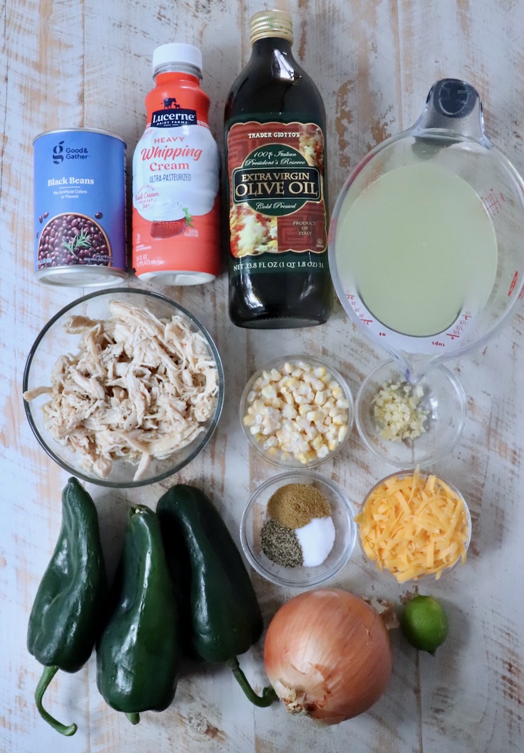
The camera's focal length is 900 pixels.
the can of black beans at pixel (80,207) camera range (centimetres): 68.9
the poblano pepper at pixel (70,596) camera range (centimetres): 69.1
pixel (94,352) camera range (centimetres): 70.1
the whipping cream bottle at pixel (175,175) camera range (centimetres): 68.3
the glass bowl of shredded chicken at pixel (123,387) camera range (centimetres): 70.5
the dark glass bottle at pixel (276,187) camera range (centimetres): 68.6
